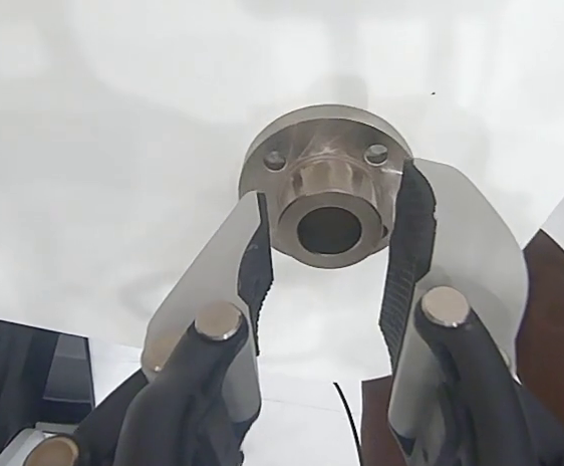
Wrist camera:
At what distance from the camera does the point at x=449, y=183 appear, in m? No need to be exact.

The depth is 0.11 m.

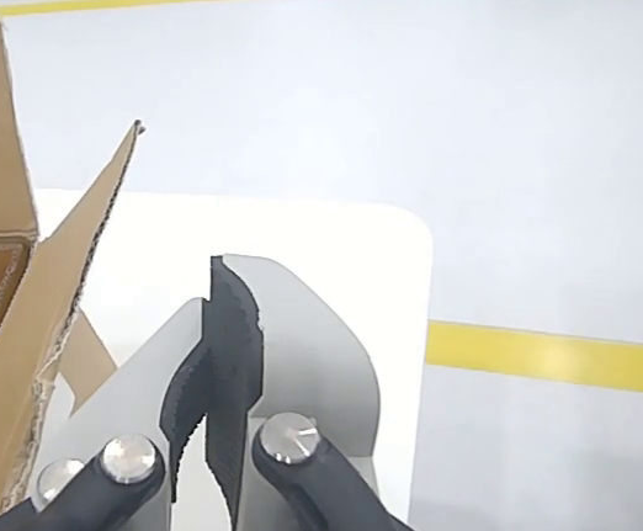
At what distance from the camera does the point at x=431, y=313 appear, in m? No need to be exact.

The depth is 1.25 m.

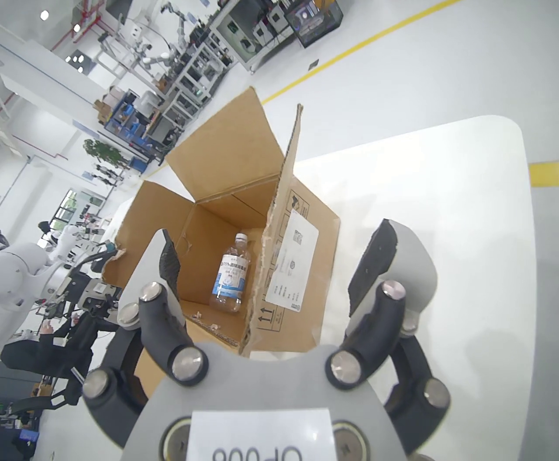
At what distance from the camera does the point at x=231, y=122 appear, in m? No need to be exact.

The depth is 0.31 m.

